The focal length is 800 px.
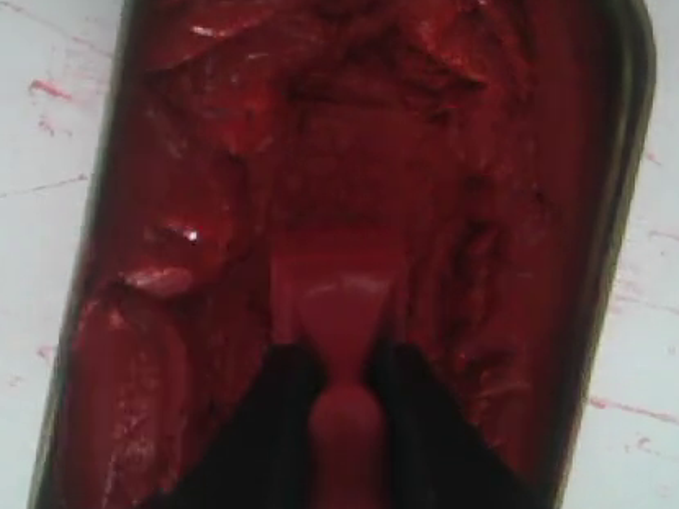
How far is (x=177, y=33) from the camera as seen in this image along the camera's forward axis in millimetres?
117

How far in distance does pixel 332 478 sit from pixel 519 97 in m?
0.06

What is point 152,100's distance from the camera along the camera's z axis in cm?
11.9

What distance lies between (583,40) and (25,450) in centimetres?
15.1

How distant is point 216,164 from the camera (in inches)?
4.75

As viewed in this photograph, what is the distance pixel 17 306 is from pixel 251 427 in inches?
4.05

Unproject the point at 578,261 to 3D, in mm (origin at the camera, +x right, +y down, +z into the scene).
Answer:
(39, 1, 133)

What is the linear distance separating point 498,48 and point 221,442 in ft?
0.23

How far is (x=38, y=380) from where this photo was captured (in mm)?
183

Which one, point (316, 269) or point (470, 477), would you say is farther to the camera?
point (316, 269)

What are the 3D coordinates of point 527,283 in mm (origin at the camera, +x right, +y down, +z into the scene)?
(30, 5, 128)

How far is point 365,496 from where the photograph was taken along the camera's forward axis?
97 millimetres

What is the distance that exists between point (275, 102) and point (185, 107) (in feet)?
0.04

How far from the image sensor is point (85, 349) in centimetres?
12.5

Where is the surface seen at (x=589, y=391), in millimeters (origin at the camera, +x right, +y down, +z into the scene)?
(53, 29, 174)

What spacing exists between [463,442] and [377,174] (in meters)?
0.05

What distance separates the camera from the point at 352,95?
0.12 metres

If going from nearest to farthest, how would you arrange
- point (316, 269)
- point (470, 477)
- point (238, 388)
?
point (470, 477), point (316, 269), point (238, 388)

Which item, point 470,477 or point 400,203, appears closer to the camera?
point 470,477

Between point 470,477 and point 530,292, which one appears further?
point 530,292

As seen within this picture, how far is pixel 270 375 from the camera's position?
105 millimetres

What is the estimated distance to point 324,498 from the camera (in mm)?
97

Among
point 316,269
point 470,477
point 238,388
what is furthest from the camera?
point 238,388
